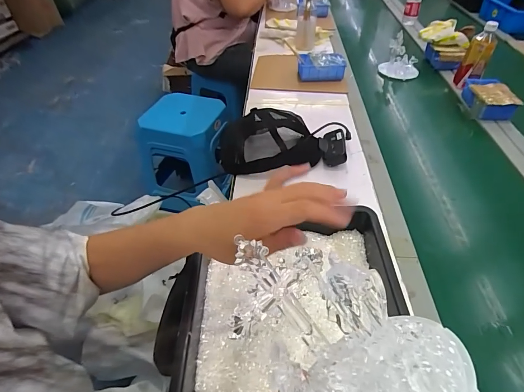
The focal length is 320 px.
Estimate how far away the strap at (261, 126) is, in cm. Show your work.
Edge pixels: (219, 152), (318, 140)
Actual span ≈ 22.6 cm
Apparent span = √((318 − 219)² + (152 − 140)²) = 100 px
Depth = focal length × actual span / apparent span = 320 × 22.6 / 100 = 72.3 cm
